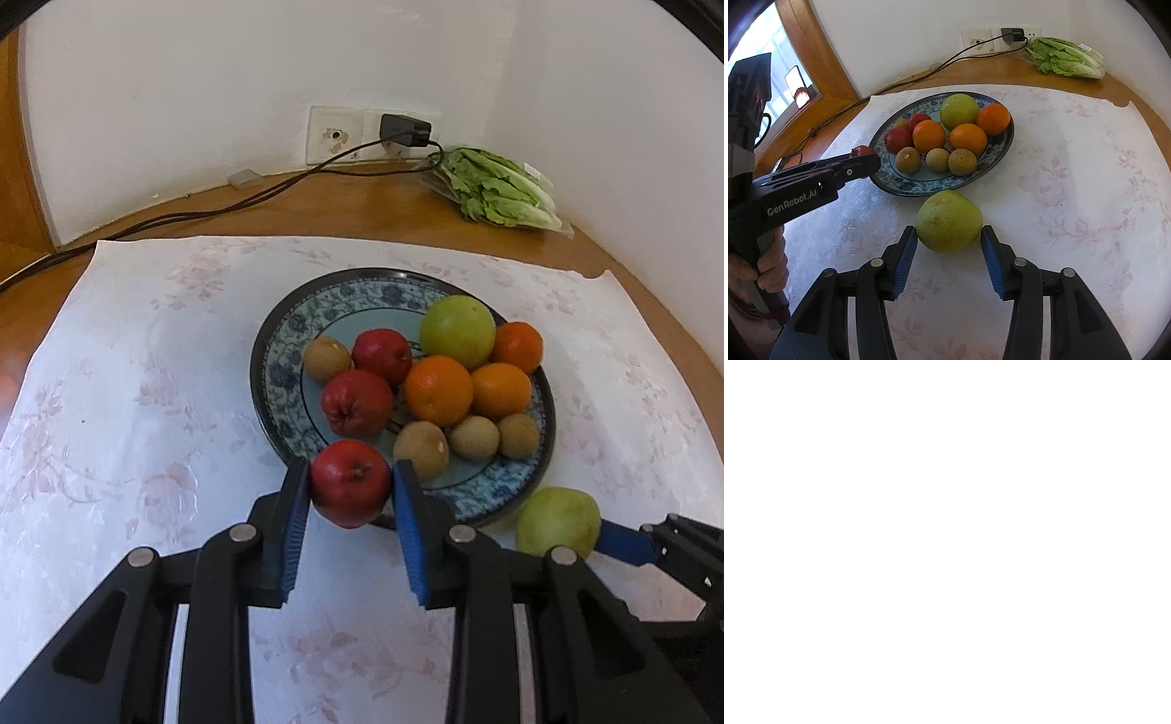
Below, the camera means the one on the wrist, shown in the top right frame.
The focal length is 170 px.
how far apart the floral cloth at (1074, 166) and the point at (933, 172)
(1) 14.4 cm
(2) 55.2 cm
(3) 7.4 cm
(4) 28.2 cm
(1)
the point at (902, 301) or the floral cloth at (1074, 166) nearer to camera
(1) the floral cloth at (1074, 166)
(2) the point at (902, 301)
(2)
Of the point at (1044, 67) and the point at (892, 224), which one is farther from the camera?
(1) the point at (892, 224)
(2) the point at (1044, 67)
(2)
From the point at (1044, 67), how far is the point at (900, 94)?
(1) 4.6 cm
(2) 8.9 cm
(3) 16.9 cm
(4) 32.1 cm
(4)
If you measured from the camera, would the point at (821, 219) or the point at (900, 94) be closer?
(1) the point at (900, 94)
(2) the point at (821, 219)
(2)
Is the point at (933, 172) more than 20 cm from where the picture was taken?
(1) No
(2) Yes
(1)
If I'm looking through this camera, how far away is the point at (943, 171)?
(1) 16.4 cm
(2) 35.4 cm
(1)
